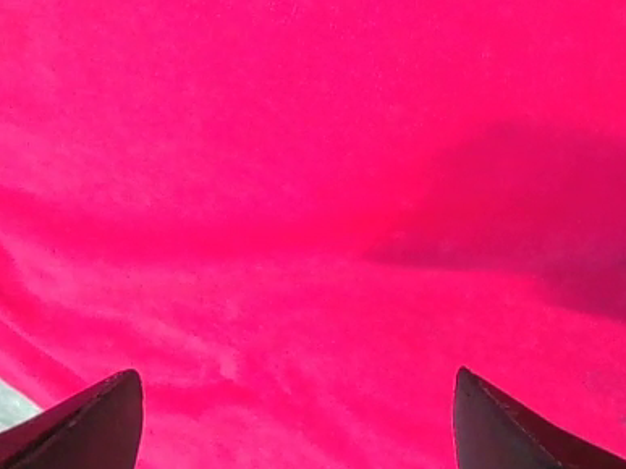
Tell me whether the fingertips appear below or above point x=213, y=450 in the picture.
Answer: Above.
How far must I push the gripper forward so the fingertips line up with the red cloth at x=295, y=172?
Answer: 2.6 in.
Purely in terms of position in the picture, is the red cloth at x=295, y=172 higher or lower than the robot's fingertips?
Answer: Higher.
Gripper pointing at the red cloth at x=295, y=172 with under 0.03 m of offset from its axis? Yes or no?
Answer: Yes.
